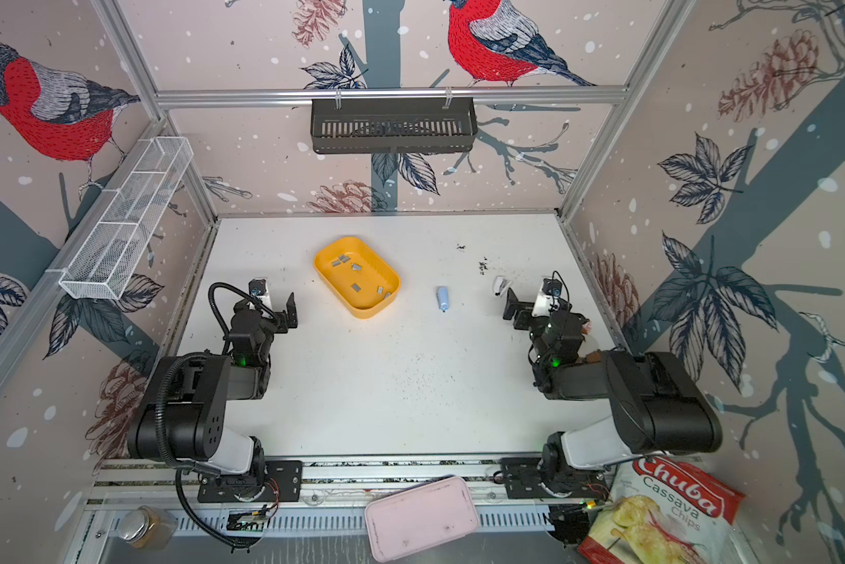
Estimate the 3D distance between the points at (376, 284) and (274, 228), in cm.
40.2
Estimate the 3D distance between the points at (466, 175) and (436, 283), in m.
0.366
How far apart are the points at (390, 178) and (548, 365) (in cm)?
70.0
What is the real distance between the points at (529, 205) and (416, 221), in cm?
38.8
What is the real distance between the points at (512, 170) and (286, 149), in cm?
69.3
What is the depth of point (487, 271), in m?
1.086
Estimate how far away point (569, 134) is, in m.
1.054
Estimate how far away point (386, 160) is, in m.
1.132
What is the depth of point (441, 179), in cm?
118.7
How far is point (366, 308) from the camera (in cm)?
93.3
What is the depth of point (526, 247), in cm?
114.0
